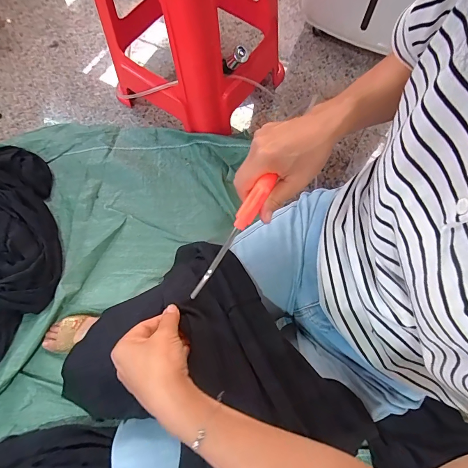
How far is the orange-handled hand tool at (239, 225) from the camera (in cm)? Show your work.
Edges: (273, 173), (191, 299)
Real size across the line of sight ≈ 16.1 cm
Size in the image = √((273 − 191)² + (299 − 173)²) = 150 px
Focal length ≈ 310 px
Distance from the camera = focal length × real size ÷ size in the image = 310 × 16.1 ÷ 150 = 33.3 cm
